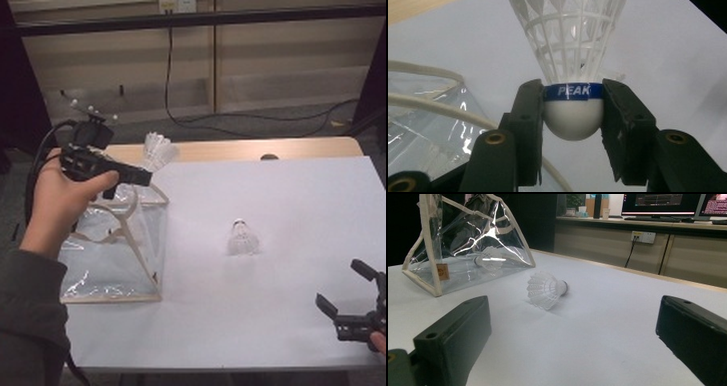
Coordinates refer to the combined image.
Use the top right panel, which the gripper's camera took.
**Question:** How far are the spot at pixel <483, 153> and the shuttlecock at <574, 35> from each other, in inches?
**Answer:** 2.1 in

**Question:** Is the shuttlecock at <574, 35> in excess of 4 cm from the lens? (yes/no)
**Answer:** yes

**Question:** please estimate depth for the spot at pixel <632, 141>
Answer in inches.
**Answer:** 3.0 in

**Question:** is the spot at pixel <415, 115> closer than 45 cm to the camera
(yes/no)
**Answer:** yes

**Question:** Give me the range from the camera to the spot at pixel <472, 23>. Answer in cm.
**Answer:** 37.2 cm

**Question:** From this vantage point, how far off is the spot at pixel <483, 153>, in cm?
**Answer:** 6.4 cm

